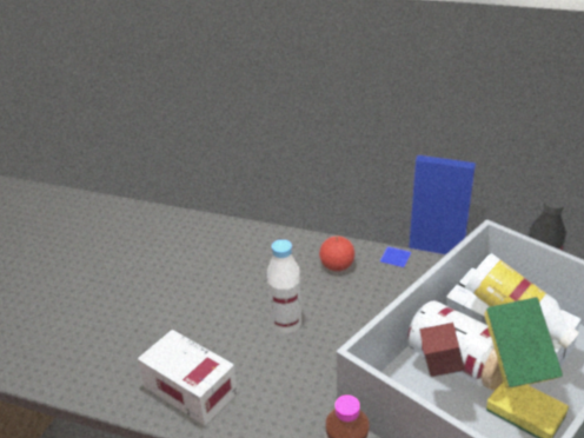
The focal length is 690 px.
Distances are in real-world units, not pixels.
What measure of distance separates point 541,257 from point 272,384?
480 mm

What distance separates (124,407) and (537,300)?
2.018 ft

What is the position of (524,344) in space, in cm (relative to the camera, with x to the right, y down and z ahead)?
(30.9, 16.7, 91.7)

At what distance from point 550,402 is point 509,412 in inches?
2.48

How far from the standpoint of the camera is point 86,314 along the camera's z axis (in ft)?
3.934

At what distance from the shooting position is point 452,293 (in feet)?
3.611

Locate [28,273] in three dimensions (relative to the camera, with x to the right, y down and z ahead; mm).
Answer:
(-494, 103, 1297)

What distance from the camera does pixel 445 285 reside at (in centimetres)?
112.8

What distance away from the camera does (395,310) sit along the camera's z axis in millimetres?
1016

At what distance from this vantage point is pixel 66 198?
150.2 centimetres

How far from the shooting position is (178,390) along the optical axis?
993 millimetres

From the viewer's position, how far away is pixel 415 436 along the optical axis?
90.9cm

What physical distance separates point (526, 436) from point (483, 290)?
0.210 meters

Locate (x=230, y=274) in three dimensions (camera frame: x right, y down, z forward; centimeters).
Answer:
(-11.4, 10.3, 127.2)

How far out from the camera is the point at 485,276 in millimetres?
1005

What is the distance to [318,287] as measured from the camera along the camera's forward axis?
4.046 feet
